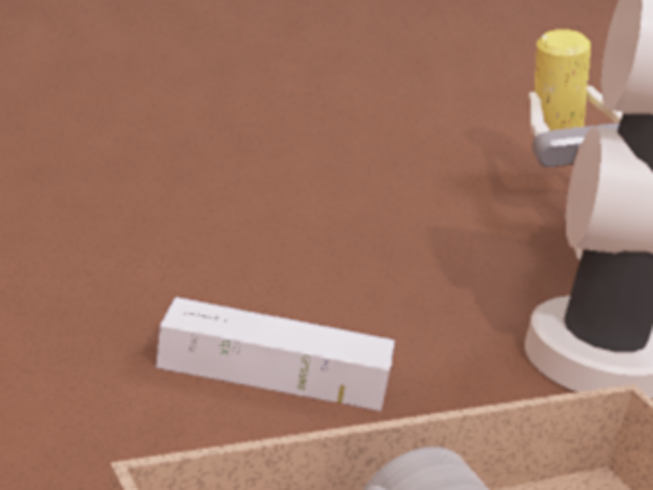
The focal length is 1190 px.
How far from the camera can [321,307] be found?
3.518 ft

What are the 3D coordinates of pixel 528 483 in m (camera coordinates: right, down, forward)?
(0.149, 0.177, 0.868)

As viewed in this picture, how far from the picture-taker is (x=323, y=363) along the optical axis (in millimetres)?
921

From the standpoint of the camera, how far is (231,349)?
927mm

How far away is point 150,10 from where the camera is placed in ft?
5.980

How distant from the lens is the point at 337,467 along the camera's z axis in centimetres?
77.5

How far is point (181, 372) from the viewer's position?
942mm

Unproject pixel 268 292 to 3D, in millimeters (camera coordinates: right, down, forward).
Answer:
(-52, 43, 1084)

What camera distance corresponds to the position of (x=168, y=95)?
1.507 meters

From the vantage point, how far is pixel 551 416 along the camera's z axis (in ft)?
2.773

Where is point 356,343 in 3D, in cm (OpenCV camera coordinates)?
(2.4, 7.8, 94.5)

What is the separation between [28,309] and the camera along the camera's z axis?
3.260 ft
